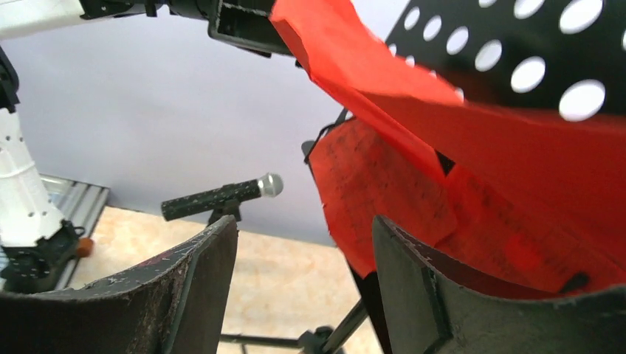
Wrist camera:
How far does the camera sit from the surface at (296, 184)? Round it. Approx. 93 cm
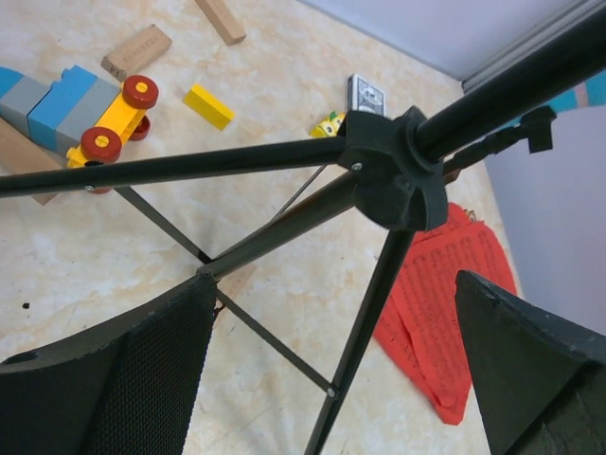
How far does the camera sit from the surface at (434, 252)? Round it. Approx. 60 cm
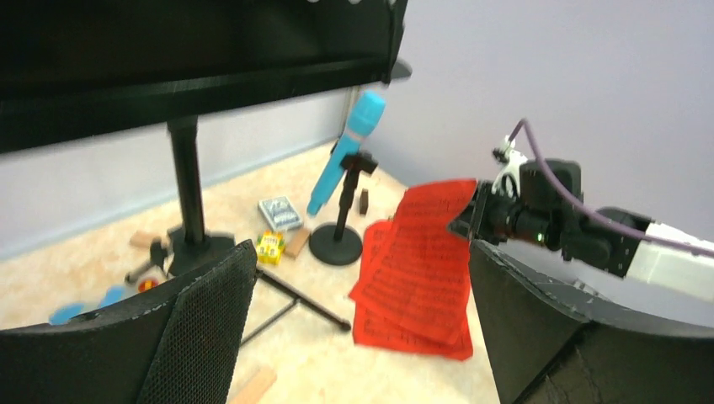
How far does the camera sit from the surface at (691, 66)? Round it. Approx. 56 cm
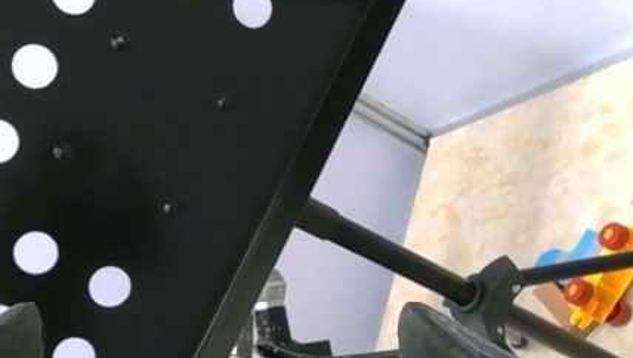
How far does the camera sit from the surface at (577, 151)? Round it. Approx. 84 cm
